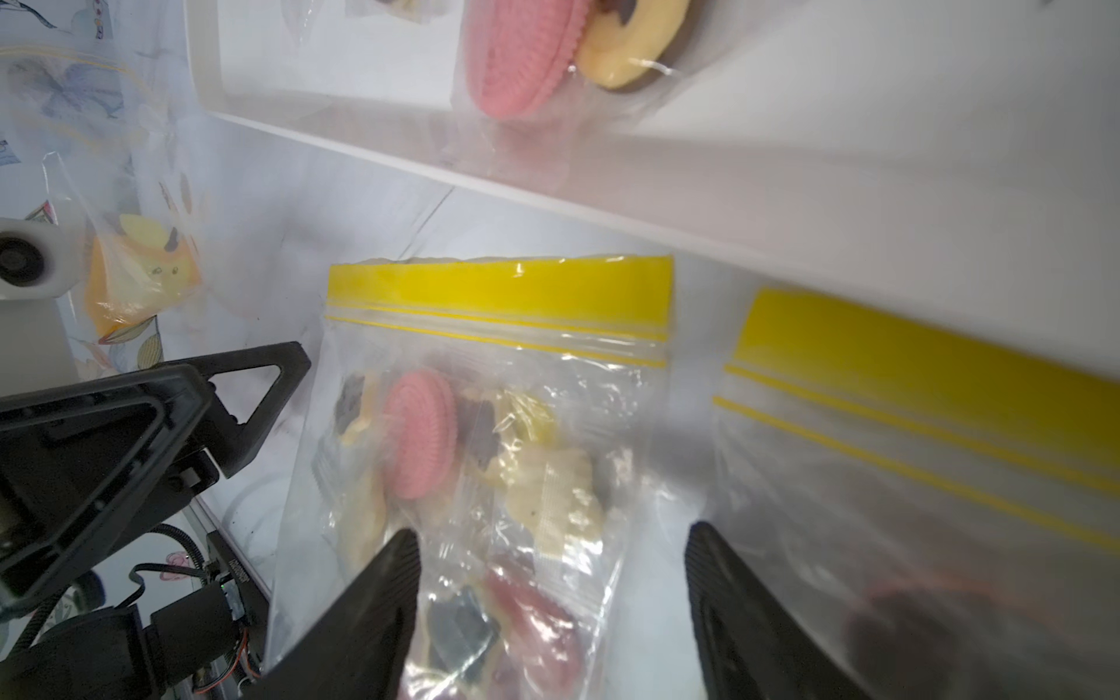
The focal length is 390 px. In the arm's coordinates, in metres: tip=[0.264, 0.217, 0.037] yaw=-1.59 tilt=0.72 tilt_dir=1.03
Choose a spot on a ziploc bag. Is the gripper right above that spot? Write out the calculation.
Ziploc bag: pixel (492, 370)
Going straight down, the gripper lands at: (601, 512)
Error right in the picture: about -0.043 m
Error up in the picture: about 0.034 m
Picture right, in the arm's axes = (cos(yaw), sin(yaw)) = (cos(-1.59), sin(-1.59)) = (-0.019, -1.000)
Picture up, in the arm's axes = (-sin(yaw), cos(yaw)) = (1.000, -0.019)
Move = error right * picture right + error up * picture up = -0.043 * (-0.019, -1.000) + 0.034 * (1.000, -0.019) = (0.035, 0.042) m
Goal = tip + move = (0.264, 0.217) + (0.035, 0.042) = (0.299, 0.259) m
Distance to move = sqrt(0.035^2 + 0.042^2) = 0.055 m
Lined up (within 0.02 m)? 0.055 >= 0.02, so no
